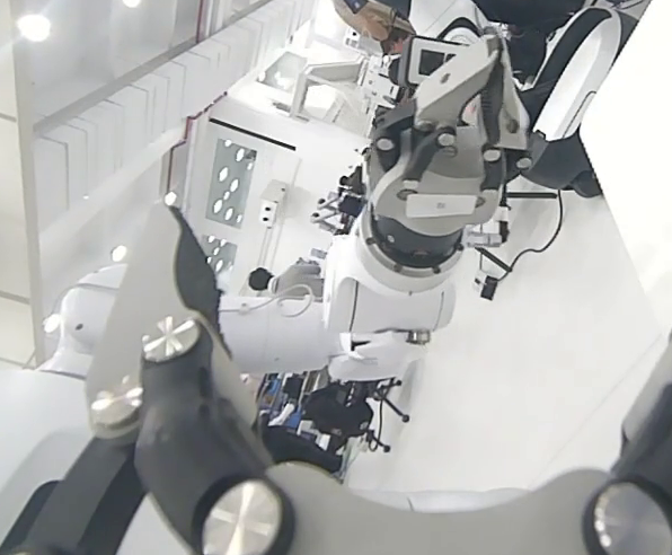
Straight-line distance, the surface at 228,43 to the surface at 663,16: 6.16 metres.
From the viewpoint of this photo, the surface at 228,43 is 5.86 metres away.
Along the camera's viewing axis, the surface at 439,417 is 3.62 metres out.
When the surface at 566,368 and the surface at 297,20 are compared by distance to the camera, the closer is the surface at 566,368.
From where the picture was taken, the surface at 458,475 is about 2.92 metres away.
